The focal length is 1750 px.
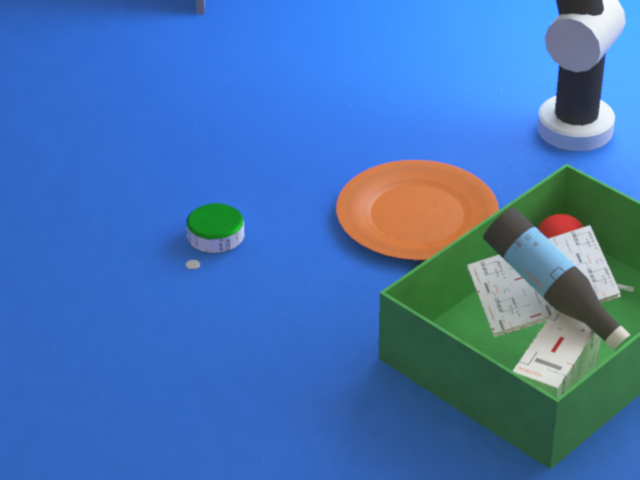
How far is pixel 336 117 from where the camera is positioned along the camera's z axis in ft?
9.361

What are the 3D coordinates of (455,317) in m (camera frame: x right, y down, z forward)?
(0.191, 0.109, 2.464)

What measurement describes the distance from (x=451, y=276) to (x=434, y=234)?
179 millimetres

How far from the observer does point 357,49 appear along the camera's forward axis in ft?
9.881

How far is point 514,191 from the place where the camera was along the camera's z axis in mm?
2695

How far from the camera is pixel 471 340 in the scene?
2426mm

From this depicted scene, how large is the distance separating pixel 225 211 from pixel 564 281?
566 millimetres

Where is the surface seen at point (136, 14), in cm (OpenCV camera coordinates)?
(-32.6, -40.0, 310.6)

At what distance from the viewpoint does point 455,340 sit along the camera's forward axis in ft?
7.400

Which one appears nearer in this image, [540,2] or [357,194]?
[357,194]

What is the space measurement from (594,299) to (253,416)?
18.68 inches

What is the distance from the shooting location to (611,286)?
2344 millimetres

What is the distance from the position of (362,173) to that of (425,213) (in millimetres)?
129

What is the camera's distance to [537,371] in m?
2.253

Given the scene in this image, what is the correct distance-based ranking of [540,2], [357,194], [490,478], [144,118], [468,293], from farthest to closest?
[540,2]
[144,118]
[357,194]
[468,293]
[490,478]

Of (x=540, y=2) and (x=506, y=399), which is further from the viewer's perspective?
(x=540, y=2)

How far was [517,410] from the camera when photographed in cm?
223.0
